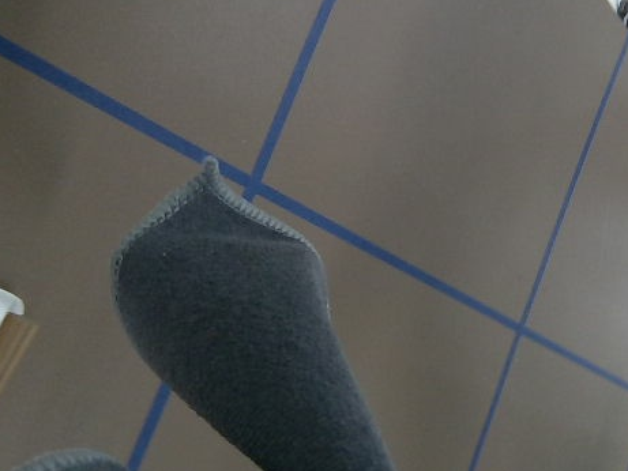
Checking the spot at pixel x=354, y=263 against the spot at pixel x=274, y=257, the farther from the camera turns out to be the spot at pixel x=354, y=263.
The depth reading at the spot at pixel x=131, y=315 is 175 mm.
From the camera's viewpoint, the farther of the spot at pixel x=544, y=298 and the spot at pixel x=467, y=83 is the spot at pixel x=544, y=298.
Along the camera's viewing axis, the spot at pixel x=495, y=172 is 654 mm out.
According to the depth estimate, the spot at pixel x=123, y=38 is 417 mm from the camera.
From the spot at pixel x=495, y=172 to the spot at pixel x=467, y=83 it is 101 mm.
